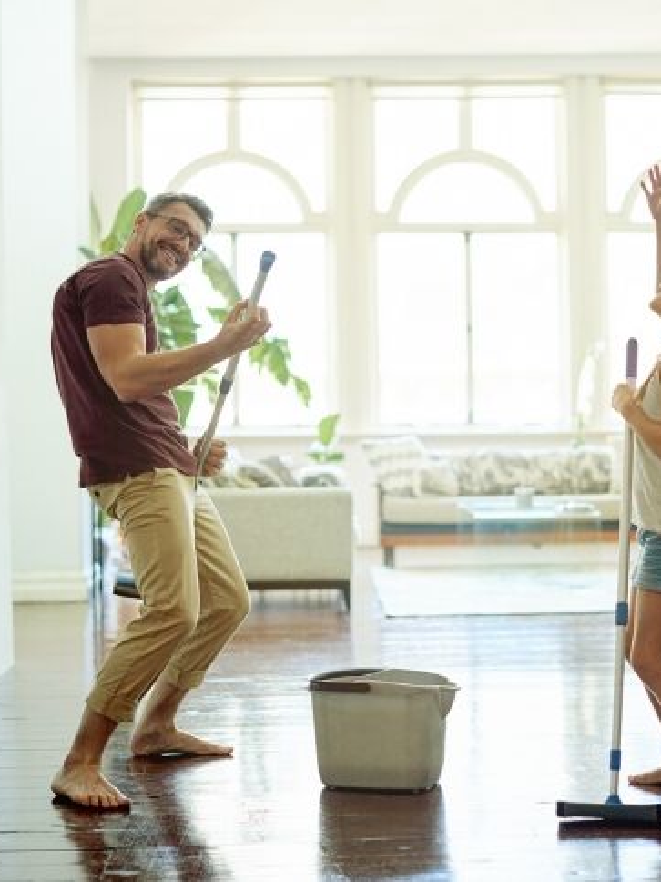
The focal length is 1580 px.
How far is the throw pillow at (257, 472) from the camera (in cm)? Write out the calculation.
Endpoints: (240, 464), (282, 486)
True size: about 23.9 cm
Size in pixels = sqrt((282 - 240)^2 + (486 - 464)^2) = 47 px
Depth = focal length * true size / size in pixels = 1580 * 23.9 / 47 = 803.4 cm
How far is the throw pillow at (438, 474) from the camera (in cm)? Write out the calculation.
Endpoints: (417, 476), (457, 477)
True size: about 26.3 cm
Size in pixels = sqrt((457 - 417)^2 + (477 - 476)^2) = 40 px
Depth = focal length * true size / size in pixels = 1580 * 26.3 / 40 = 1038.8 cm
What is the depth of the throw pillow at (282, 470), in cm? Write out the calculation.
Endpoints: (269, 456), (293, 486)
True size: about 20.4 cm
Size in pixels = sqrt((293 - 269)^2 + (486 - 456)^2) = 38 px
Depth = focal length * true size / size in pixels = 1580 * 20.4 / 38 = 848.2 cm
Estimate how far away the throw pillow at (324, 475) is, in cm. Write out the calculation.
Endpoints: (297, 475), (345, 475)
True size: about 25.6 cm
Size in pixels = 345 - 297 = 48 px
Depth = focal length * true size / size in pixels = 1580 * 25.6 / 48 = 842.7 cm
